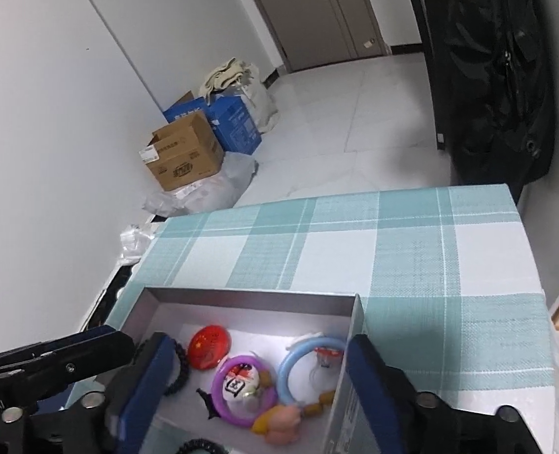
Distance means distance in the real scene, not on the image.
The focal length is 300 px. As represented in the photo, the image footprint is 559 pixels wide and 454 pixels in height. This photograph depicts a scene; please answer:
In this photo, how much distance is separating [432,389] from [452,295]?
0.073 m

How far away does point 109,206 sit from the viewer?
103.1 cm

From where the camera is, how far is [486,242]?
0.213 meters

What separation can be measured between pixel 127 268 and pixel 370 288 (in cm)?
105.0

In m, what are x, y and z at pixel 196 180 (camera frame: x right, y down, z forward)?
(-0.325, -0.189, 1.163)

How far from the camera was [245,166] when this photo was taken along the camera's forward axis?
1226mm

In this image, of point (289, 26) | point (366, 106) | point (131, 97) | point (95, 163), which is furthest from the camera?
point (289, 26)

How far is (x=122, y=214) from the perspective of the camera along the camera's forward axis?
3.564 ft

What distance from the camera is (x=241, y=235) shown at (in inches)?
13.42

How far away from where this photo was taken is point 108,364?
0.124 m

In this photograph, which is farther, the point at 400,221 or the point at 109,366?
the point at 400,221

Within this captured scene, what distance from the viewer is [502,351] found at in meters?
0.149

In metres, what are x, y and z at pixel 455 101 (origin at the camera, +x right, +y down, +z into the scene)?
(0.249, -0.183, 0.353)

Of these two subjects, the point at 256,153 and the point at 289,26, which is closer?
the point at 256,153

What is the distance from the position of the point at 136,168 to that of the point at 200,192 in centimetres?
32.7

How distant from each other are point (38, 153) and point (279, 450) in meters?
1.085

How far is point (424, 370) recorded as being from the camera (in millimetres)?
167

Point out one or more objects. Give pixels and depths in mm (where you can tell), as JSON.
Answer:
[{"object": "grey open box", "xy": [249, 296], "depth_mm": 198}, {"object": "purple ring", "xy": [244, 384]}, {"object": "plaid table cloth", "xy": [427, 262], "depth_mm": 226}, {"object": "light blue ring", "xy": [306, 370]}, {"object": "red badge", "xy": [208, 342], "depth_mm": 238}]
